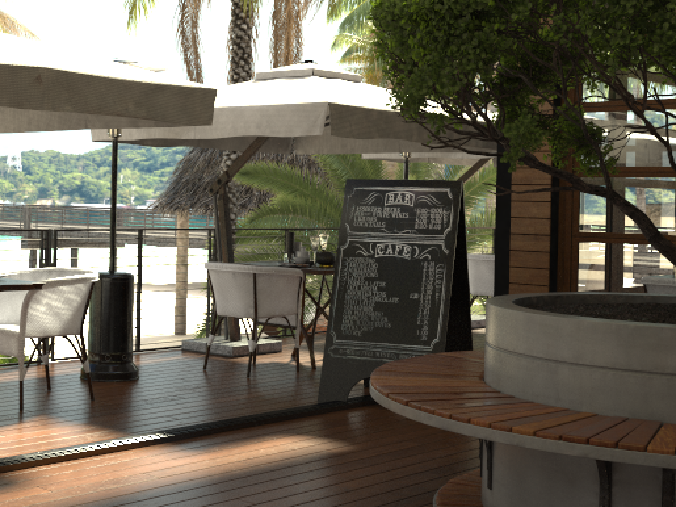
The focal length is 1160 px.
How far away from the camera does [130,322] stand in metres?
7.88

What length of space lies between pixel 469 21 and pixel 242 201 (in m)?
21.0

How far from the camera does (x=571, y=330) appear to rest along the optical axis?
4298mm

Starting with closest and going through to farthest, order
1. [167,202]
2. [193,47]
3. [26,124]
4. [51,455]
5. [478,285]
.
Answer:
[51,455]
[26,124]
[478,285]
[193,47]
[167,202]

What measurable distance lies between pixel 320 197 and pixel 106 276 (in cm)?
824

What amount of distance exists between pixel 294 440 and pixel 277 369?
2493 mm

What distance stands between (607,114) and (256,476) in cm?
409

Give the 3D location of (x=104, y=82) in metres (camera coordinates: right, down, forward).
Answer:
(-1.20, -0.88, 5.89)

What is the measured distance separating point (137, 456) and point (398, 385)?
5.16 feet

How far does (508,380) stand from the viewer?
4589mm

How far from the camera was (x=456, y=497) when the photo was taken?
501cm

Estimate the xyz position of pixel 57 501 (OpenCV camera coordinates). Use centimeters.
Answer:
(-115, 101, 473)

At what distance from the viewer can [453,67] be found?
3.93m

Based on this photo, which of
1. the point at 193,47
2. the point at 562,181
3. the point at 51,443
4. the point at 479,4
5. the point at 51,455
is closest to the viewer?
the point at 479,4

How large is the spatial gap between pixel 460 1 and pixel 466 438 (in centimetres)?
317

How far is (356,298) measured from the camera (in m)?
7.29

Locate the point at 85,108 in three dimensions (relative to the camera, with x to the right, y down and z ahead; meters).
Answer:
(-1.28, -0.74, 5.81)

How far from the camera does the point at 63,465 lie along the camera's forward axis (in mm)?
5351

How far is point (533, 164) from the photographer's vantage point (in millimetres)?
4755

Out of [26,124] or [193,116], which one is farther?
[26,124]

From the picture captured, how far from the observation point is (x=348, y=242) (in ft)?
24.3

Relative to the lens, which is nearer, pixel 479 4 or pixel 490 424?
pixel 479 4
